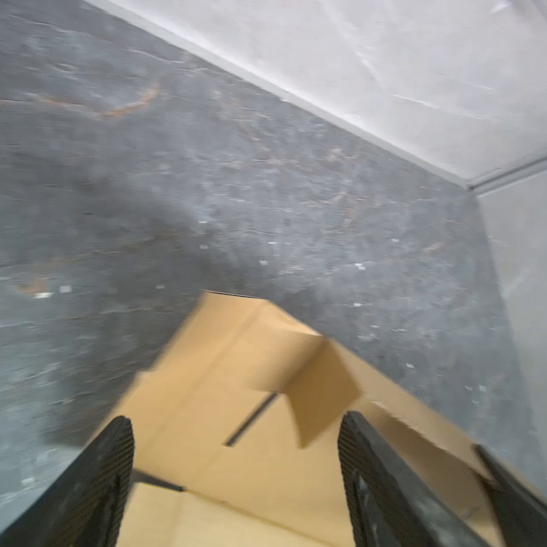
fingertips to the box at pixel x=226, y=369, forward component along the gripper's pointing direction only? In centimeters, please.
roughly 8.7 centimetres
How far must I translate sideways so my jaws align with the box at pixel x=226, y=369? In centimeters, please.
0.5 centimetres to the left
